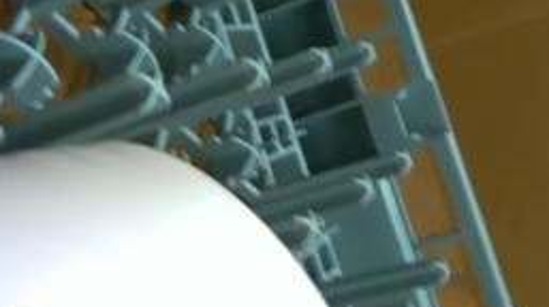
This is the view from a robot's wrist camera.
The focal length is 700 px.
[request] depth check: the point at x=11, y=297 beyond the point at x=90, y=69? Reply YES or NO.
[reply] NO
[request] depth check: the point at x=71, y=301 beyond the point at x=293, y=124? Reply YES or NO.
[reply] NO
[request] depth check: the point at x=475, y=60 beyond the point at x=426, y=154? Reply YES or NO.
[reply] YES
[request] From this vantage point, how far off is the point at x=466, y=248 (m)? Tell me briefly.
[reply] Maybe 0.357 m.
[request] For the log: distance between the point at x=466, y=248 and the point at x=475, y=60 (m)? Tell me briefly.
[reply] approx 0.263 m
